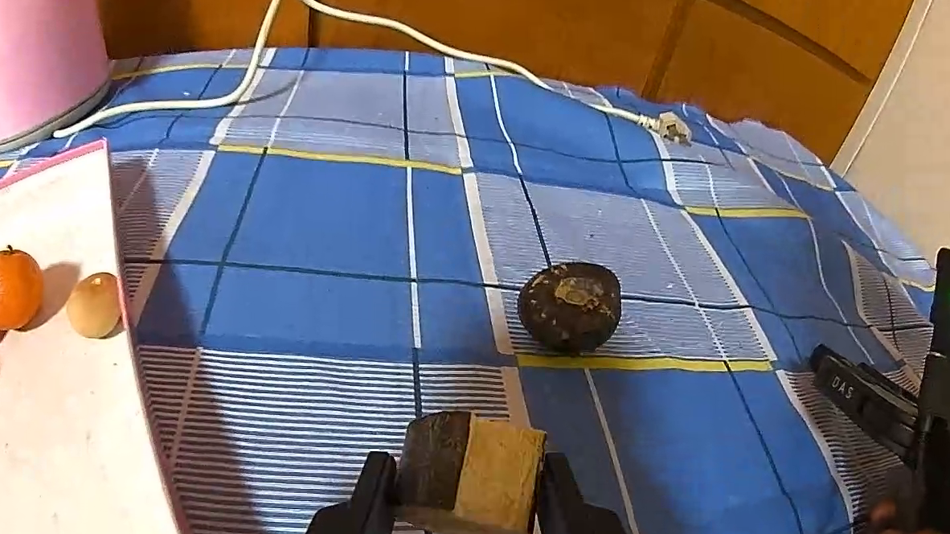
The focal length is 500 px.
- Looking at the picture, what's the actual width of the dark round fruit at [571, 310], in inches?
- 1.9 inches
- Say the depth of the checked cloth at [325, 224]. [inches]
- 10.1 inches
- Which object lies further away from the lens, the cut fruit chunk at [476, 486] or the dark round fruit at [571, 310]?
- the dark round fruit
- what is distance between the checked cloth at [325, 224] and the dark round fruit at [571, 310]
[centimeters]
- 13.9 centimeters
